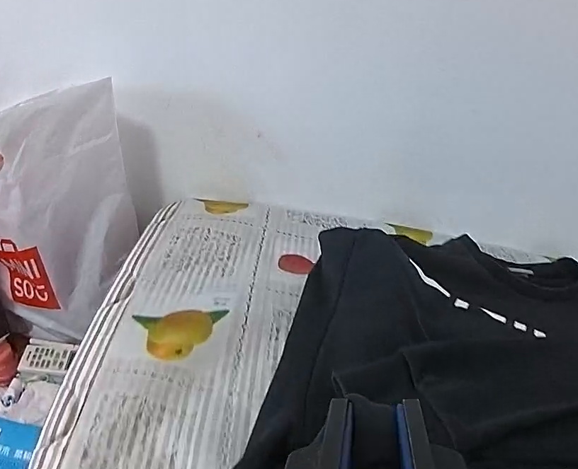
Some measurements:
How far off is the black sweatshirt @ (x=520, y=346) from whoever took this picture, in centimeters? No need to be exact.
38 cm.
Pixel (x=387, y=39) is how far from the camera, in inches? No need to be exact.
19 in.
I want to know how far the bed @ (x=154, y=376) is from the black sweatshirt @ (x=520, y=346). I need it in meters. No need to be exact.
0.34 m.
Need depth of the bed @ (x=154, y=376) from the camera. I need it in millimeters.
329 mm.
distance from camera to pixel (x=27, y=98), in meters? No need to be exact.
0.54 m.
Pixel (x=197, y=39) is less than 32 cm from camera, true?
No.
